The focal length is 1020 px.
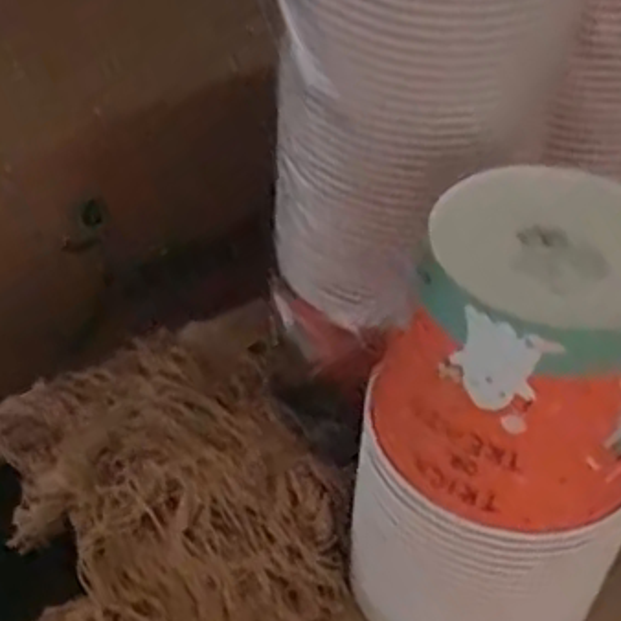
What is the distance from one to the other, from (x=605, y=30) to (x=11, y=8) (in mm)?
327

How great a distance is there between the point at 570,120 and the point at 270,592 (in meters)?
0.343

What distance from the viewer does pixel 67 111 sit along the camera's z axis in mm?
598

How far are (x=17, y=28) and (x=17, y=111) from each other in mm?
76

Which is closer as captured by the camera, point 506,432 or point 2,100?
point 506,432

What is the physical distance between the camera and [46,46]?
529mm

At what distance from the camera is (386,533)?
0.599 meters

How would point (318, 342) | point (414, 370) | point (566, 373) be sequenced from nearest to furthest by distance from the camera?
point (566, 373), point (414, 370), point (318, 342)

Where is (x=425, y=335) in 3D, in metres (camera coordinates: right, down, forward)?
(0.058, 0.013, 0.522)

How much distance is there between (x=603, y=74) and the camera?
61.8cm

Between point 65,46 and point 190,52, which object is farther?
point 190,52

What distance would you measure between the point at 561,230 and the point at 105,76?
269mm

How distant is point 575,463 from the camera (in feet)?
1.658

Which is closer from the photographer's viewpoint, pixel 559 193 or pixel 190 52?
pixel 559 193

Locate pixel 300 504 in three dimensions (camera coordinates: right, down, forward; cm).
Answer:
(-0.7, 12.6, 66.1)

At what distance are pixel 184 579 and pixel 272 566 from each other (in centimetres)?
5.7

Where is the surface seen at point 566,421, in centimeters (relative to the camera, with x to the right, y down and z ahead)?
(12.1, 5.3, 49.3)

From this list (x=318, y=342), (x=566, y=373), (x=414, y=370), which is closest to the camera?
(x=566, y=373)

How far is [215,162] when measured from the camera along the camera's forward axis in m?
0.729

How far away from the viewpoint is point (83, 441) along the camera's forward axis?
2.346ft

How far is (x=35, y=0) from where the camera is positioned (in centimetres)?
48.4

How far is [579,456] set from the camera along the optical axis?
0.502 meters

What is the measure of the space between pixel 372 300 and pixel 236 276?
0.567 feet
